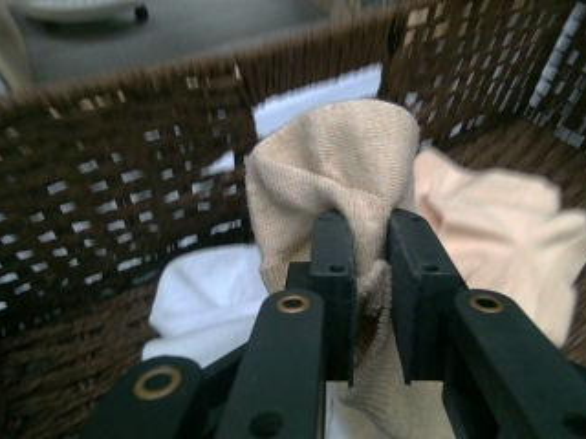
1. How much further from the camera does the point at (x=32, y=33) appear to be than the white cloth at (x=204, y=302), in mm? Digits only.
1414
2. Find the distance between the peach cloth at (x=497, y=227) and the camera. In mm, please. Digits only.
205
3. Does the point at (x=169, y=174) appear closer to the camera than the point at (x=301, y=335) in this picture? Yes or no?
No
